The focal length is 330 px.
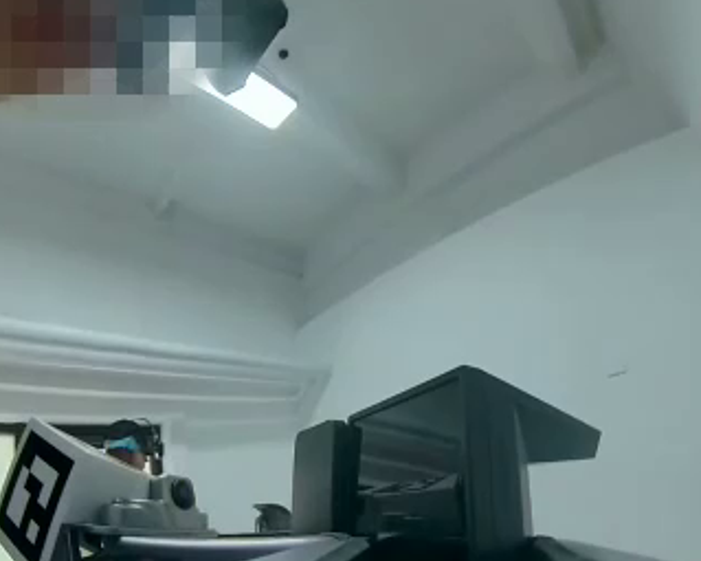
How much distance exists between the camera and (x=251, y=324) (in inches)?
111.88

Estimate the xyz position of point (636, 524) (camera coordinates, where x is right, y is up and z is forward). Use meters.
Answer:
(1.175, -0.992, 0.795)

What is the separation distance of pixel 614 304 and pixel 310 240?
2651 mm

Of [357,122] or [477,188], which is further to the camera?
[357,122]

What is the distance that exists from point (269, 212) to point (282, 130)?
0.758m

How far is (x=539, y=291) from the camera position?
155.2cm

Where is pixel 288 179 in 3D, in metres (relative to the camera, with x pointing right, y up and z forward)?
(-0.490, 0.793, 2.747)

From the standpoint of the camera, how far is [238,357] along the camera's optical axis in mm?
2167

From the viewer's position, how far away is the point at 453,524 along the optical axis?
0.078 meters

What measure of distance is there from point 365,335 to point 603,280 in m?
1.597

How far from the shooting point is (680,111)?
48.80 inches

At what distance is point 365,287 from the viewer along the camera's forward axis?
257.6 centimetres

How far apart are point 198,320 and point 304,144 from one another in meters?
1.488

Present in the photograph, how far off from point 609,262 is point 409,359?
4.228 feet

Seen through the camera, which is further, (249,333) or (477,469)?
(249,333)

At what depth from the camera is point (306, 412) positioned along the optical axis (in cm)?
265.4

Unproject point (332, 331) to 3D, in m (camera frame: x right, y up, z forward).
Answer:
(-0.147, -0.397, 2.701)

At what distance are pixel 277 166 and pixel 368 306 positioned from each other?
49.77 inches

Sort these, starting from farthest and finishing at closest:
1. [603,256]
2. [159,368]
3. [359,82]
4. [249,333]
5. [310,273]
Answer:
[310,273] > [249,333] > [359,82] > [159,368] > [603,256]

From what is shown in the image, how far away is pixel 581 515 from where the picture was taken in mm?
983

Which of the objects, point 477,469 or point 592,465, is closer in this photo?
point 477,469

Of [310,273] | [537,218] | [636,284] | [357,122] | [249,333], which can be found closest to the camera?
[636,284]

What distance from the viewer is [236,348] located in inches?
104.69
